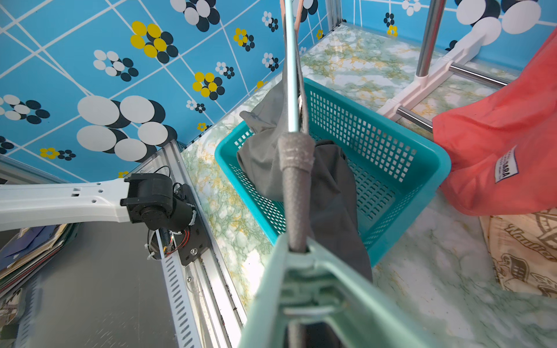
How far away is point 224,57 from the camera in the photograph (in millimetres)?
624

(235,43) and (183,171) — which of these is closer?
(183,171)

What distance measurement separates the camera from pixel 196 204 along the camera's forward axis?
48.9cm

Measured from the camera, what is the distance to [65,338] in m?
0.406

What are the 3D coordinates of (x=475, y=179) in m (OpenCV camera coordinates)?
(0.268, 0.013, 0.280)

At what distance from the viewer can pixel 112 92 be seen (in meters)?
0.518

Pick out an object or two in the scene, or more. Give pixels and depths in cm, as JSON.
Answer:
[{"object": "mint green clothespin", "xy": [301, 295], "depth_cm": 6.0}]

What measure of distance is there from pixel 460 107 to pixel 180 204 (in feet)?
2.087

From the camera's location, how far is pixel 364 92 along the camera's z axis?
1.675 ft

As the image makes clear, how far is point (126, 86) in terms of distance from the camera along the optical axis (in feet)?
1.731

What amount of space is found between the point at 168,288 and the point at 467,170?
57.4 cm

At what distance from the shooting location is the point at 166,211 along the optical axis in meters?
0.376

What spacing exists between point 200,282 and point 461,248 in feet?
1.513

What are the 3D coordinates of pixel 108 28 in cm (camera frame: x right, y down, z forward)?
(-42.1, -30.7, 45.1)

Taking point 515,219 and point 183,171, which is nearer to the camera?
point 515,219

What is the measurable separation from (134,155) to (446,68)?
903 millimetres

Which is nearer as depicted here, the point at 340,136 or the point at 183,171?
the point at 340,136

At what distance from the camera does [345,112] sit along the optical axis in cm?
37.6
